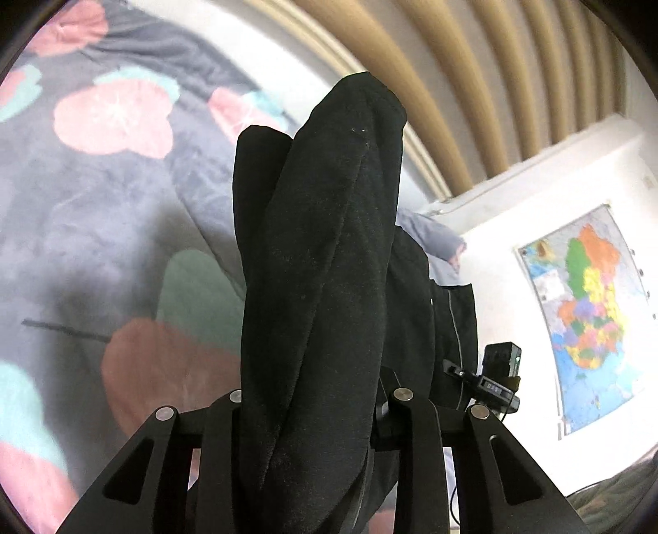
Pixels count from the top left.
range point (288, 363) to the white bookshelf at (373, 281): Not visible
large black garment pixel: (321, 267)
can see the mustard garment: No
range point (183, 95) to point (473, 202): 1114 millimetres
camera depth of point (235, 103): 485 millimetres
